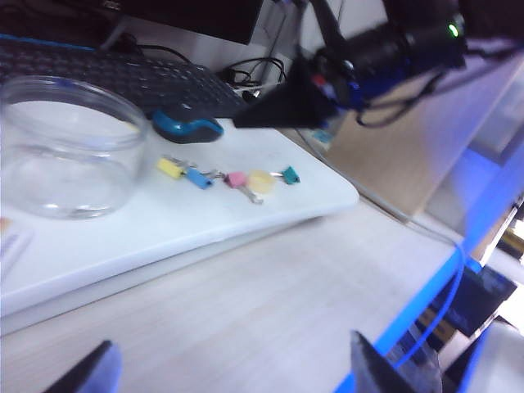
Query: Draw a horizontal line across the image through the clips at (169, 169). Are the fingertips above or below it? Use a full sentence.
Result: The fingertips appear below the clips at (169, 169) in the image.
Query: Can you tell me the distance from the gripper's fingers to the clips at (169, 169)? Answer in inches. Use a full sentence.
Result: The straight-line distance between the gripper tips and the clips at (169, 169) is 11.8 in.
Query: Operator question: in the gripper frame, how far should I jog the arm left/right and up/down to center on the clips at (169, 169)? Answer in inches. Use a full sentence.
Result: To center the clips at (169, 169) on the tool axis, the gripper moves 3.7 in to the left and 3.0 in down.
